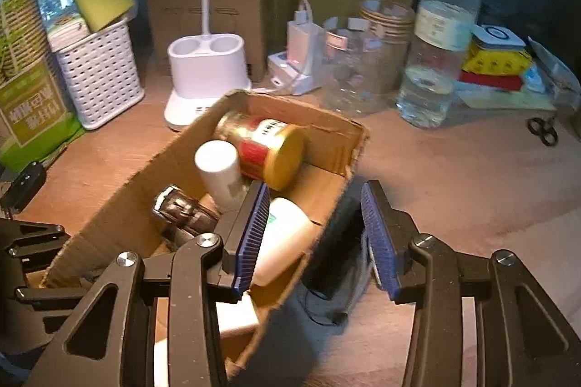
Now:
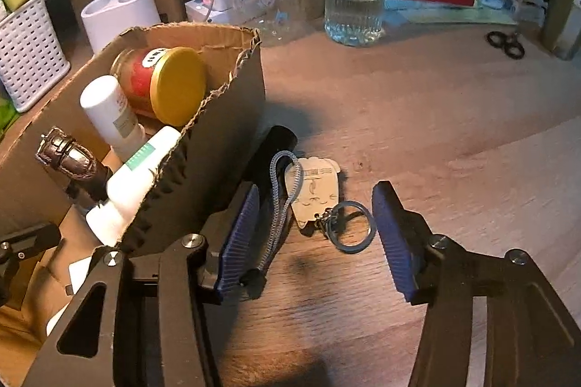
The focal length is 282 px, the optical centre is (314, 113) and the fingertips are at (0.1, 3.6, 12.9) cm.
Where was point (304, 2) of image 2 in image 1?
[381, 79]
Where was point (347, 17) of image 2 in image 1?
[418, 100]
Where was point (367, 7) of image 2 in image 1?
[438, 97]
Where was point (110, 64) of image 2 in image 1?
[216, 123]
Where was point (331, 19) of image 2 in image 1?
[404, 99]
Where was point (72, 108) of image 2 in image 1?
[178, 161]
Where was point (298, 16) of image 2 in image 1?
[374, 90]
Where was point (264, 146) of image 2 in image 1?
[355, 220]
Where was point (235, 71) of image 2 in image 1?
[353, 166]
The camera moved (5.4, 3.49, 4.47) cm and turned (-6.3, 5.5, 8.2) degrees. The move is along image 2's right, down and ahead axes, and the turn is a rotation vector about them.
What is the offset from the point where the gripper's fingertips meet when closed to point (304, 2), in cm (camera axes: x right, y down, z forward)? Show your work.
Match in image 1: (381, 79)
Lens distortion: too large to triangulate
Depth by eye: about 29.2 cm
Right of the camera: about -1.2 cm
Down from the camera: about -12.2 cm
From the fingertips = (right, down, depth) - fingertips = (-1.2, -12.2, 29.2) - (0.1, 3.6, 12.9) = (-1.3, -15.8, 16.3) cm
Would the fingertips close on that exact spot? no
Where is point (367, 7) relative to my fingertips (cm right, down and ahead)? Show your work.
Match in image 1: (438, 97)
Lens distortion: too large to triangulate
Depth by eye: about 25.8 cm
Right of the camera: about 5.1 cm
Down from the camera: about -10.3 cm
From the fingertips = (right, down, depth) - fingertips = (5.1, -10.3, 25.8) - (0.1, 3.6, 12.9) = (5.0, -13.9, 12.9) cm
Would the fingertips close on that exact spot? no
